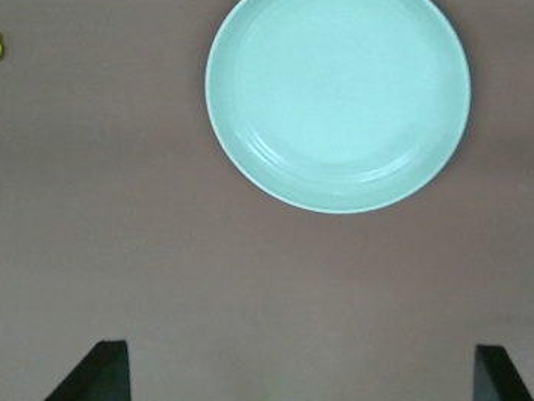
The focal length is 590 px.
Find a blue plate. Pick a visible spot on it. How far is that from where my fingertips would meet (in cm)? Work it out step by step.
Where the fingertips would meet: at (307, 357), depth ≈ 16.4 cm
Blue plate: at (336, 85), depth ≈ 45.6 cm
Forward = object depth − fingertip depth = 45.6 − 16.4 = 29.2 cm
Right of the fingertips ≈ 0.4 cm
Down from the fingertips ≈ -10.6 cm
Distance = √(forward² + right² + down²) = √(29.2² + 0.4² + (-10.6)²) = 31.1 cm
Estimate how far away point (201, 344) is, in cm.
58.3
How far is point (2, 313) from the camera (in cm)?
58.4
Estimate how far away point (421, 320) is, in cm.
55.2
